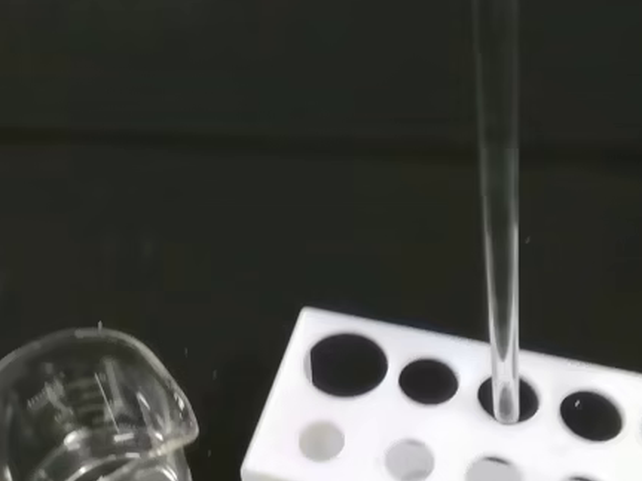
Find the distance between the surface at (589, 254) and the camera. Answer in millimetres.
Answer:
It's 475 millimetres away.
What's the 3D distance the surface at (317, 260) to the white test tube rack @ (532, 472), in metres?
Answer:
That's roughly 0.206 metres.
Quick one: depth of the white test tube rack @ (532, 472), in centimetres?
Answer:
The depth is 29.6 centimetres.
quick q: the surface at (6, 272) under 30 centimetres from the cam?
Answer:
no
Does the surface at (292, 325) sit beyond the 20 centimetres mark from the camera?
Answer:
yes
